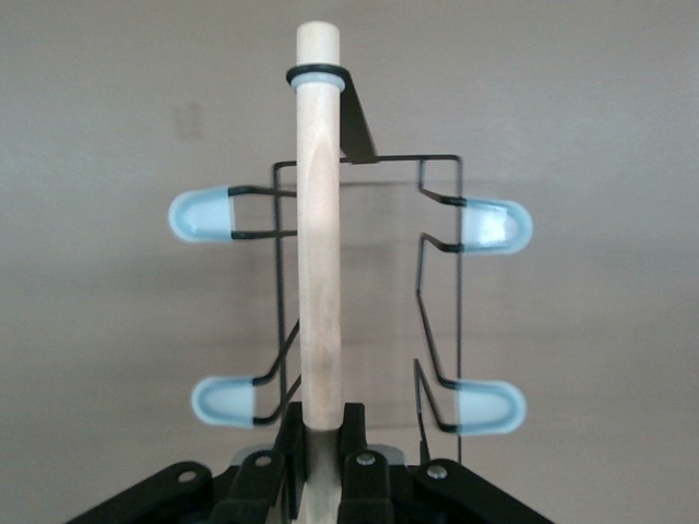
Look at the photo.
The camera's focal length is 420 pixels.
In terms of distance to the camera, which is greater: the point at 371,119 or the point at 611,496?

point at 611,496

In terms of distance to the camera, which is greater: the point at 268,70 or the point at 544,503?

point at 544,503

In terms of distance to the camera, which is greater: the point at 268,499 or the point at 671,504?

point at 671,504

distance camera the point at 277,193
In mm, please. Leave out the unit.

385

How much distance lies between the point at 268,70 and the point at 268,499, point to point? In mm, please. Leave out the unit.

361

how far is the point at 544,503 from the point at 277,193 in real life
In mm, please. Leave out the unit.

416

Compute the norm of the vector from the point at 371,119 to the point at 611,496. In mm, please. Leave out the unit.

452

